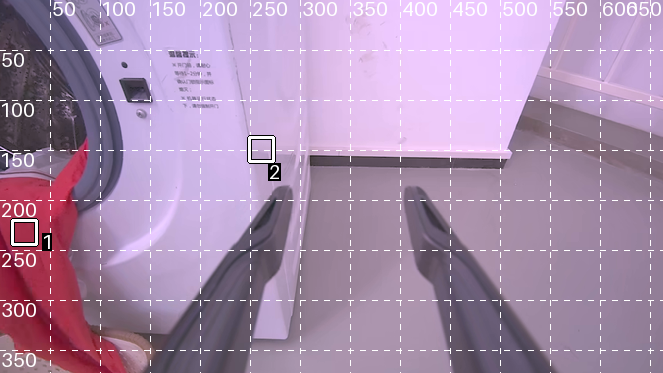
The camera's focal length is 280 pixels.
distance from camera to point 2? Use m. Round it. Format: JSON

{"value_m": 0.31}

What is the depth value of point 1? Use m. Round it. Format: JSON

{"value_m": 0.34}

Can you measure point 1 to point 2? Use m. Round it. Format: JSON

{"value_m": 0.31}

